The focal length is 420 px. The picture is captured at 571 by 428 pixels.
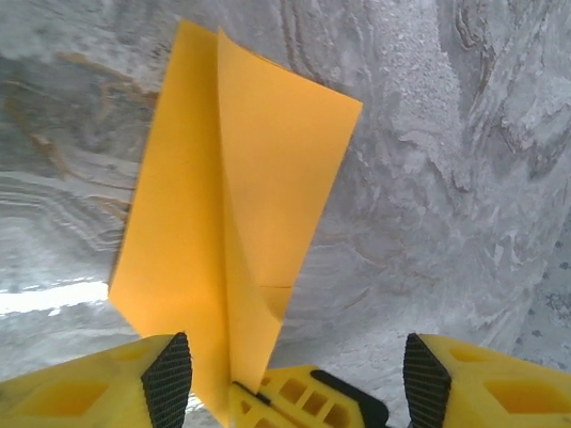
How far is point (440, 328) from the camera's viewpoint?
1.276ft

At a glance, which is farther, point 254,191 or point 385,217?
point 385,217

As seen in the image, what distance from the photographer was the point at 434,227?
30.6cm

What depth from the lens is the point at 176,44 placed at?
0.133 meters

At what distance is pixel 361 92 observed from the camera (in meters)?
0.200

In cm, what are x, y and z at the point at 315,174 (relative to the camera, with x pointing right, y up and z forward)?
(1.4, 1.9, 19.8)

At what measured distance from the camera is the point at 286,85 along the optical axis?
168 mm

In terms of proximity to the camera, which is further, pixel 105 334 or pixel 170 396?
pixel 105 334

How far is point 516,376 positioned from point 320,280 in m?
0.165

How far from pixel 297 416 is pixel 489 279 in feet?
1.094

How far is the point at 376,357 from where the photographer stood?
0.318 meters

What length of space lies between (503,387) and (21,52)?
0.132m

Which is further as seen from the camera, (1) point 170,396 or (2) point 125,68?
(2) point 125,68

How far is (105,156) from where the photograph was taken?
0.131 m

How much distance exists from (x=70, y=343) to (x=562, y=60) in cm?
43.2

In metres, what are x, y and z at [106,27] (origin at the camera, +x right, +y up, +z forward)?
(-0.051, 0.054, 0.118)

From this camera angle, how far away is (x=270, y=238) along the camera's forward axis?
0.193 metres

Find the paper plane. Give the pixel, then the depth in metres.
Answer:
(212, 210), 0.166 metres
